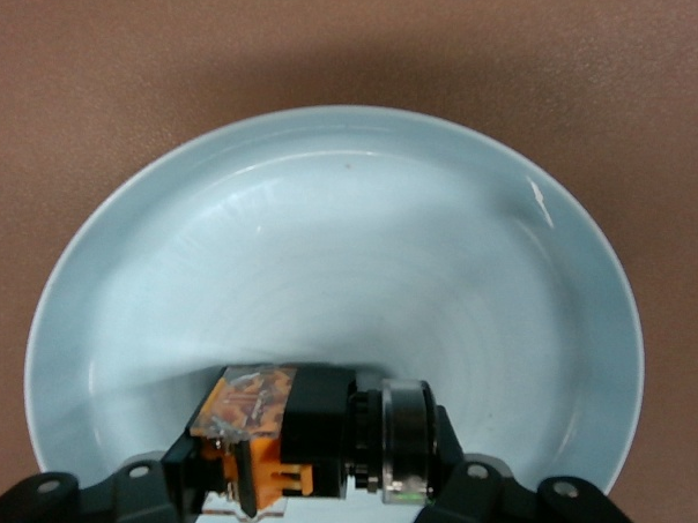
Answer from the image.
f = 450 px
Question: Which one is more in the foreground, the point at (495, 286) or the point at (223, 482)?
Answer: the point at (223, 482)

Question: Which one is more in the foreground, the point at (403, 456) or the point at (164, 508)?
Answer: the point at (164, 508)

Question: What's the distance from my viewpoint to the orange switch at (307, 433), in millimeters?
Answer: about 116 millimeters

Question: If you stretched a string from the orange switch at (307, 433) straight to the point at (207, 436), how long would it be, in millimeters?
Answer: about 26 millimeters

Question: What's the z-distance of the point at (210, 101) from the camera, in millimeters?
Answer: about 127 millimeters

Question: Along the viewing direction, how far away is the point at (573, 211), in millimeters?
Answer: about 123 millimeters

